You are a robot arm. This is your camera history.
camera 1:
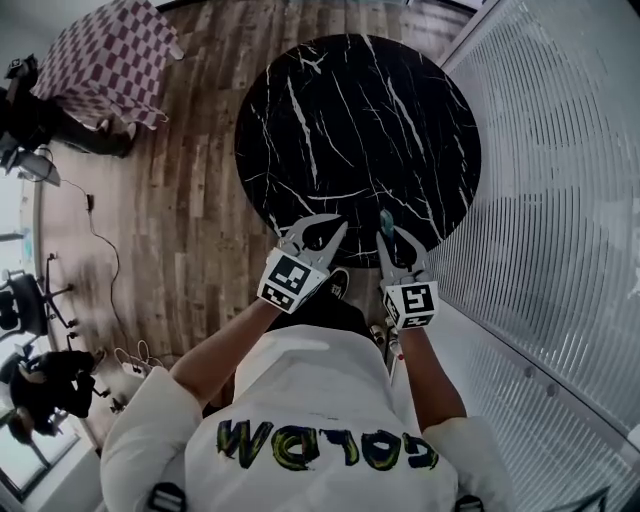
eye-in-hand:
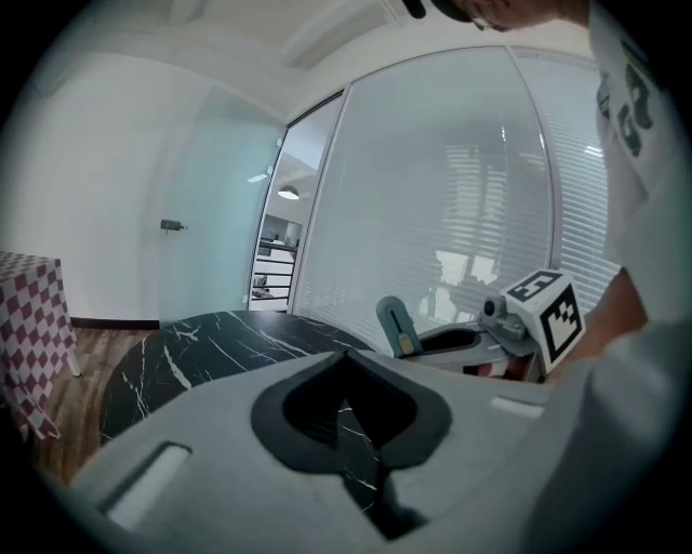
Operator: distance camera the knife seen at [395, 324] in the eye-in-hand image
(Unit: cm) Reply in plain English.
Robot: Estimated at 15.2 cm.
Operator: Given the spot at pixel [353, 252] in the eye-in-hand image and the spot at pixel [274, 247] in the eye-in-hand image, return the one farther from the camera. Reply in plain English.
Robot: the spot at pixel [274, 247] in the eye-in-hand image
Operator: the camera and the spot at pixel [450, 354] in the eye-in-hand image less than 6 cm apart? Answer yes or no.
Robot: No
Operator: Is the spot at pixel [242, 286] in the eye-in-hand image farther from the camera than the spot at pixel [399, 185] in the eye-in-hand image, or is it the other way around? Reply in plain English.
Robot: The spot at pixel [242, 286] in the eye-in-hand image, it's more distant.
